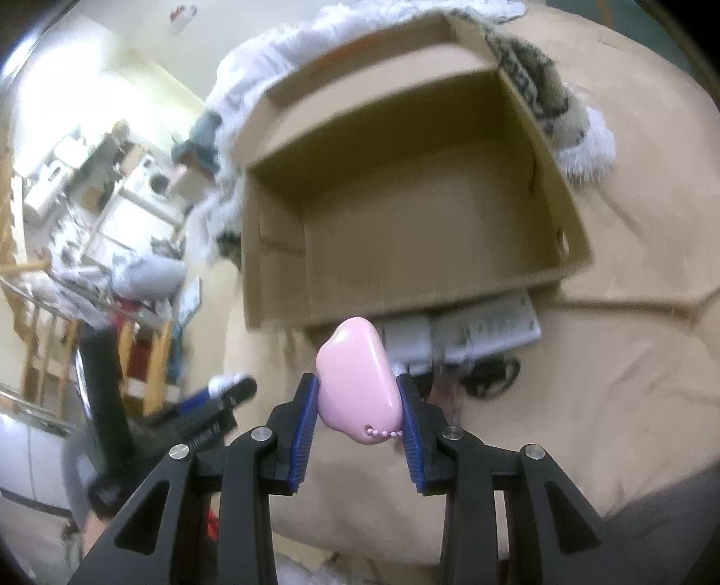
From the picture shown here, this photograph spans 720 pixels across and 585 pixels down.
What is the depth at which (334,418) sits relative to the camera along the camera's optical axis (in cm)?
10.6

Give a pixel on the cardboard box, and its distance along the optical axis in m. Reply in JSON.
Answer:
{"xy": [279, 306], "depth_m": 0.281}

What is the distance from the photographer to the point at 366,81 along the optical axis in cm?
22.3

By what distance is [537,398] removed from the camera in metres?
0.181

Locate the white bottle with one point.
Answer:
(217, 384)

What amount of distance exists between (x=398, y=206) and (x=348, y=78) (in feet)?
0.640

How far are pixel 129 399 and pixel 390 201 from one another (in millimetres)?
1674

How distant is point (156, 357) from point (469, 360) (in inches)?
61.24

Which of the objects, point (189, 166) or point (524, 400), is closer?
point (524, 400)

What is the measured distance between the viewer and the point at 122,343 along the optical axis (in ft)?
3.837

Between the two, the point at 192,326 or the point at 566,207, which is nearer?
the point at 566,207

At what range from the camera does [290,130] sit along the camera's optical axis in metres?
0.245

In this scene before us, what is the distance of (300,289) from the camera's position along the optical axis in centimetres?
31.8

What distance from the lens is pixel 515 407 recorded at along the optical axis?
0.188m

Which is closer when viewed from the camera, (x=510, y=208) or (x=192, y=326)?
(x=510, y=208)

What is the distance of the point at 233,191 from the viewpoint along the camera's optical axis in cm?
37.2

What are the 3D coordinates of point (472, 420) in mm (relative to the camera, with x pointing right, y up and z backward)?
(94, -89, -201)

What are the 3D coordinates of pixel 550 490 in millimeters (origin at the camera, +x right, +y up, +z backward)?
(51, -47, -49)

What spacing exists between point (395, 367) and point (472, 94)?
10.14 inches
